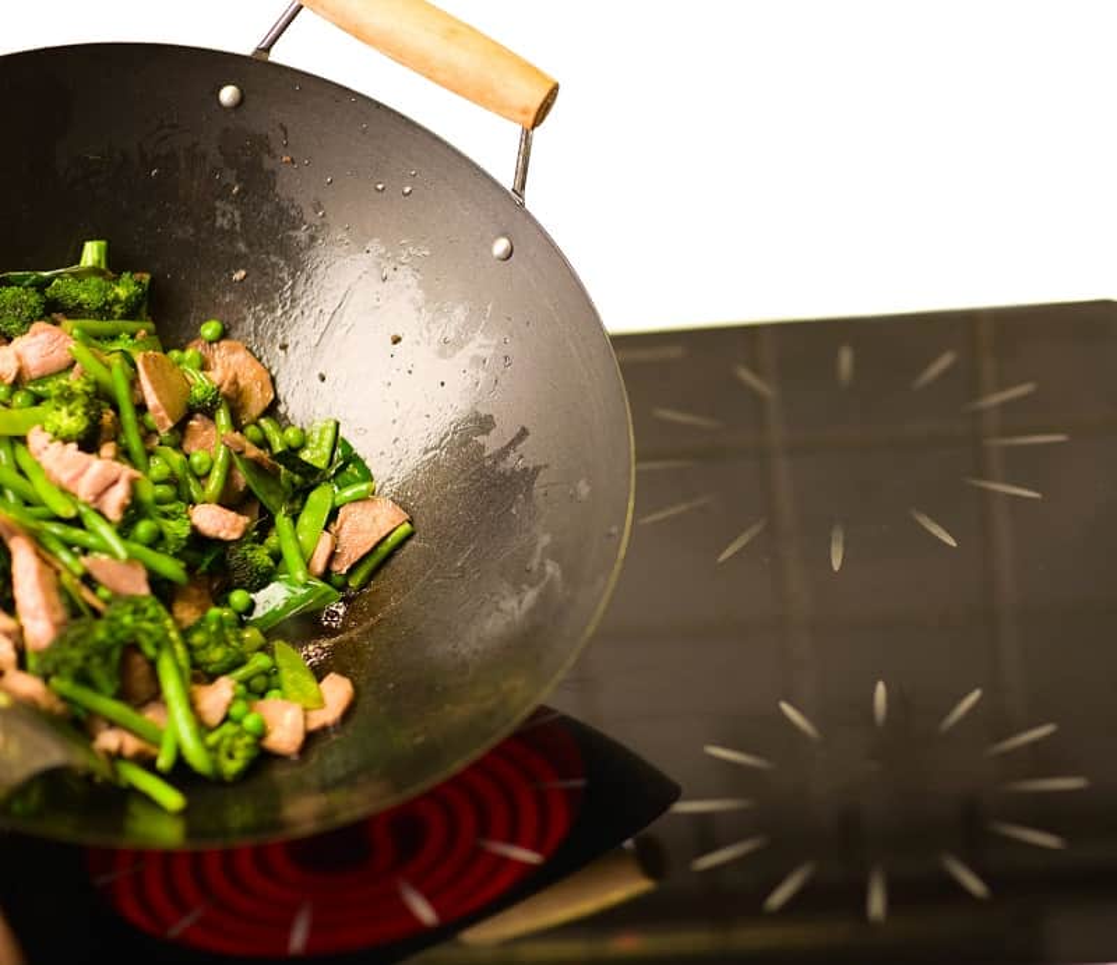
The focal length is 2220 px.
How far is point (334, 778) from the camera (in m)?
0.976
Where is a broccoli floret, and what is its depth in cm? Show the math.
Pixel: (99, 295)
Opposite edges: (46, 296), (147, 295)
Span in the image = √((147 - 46)² + (296 - 295)²) = 101 px
Actual span ≈ 5.1 cm
Distance from the camera = focal length × actual span / span in the image = 2220 × 5.1 / 101 = 112.1 cm
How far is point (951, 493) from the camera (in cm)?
123.0
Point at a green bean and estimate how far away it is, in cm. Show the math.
Pixel: (182, 712)
Opposite edges: (161, 647), (205, 777)
Span in the image = √((205 - 161)² + (777 - 647)²) = 137 px
Actual span ≈ 6.1 cm
Distance from the camera = focal length × actual span / span in the image = 2220 × 6.1 / 137 = 98.8 cm
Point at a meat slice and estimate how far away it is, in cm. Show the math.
Pixel: (84, 474)
Opposite edges: (27, 437), (130, 502)
Span in the image = √((130 - 27)² + (502 - 437)²) = 122 px
Actual span ≈ 5.7 cm
Distance from the camera = focal length × actual span / span in the image = 2220 × 5.7 / 122 = 103.7 cm
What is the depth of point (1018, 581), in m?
1.172
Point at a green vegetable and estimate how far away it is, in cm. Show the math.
Pixel: (289, 601)
Opposite edges: (253, 612), (335, 590)
Span in the image = √((335 - 253)² + (612 - 590)²) = 85 px
Actual span ≈ 4.2 cm
Distance from the camera = focal length × actual span / span in the image = 2220 × 4.2 / 85 = 109.7 cm
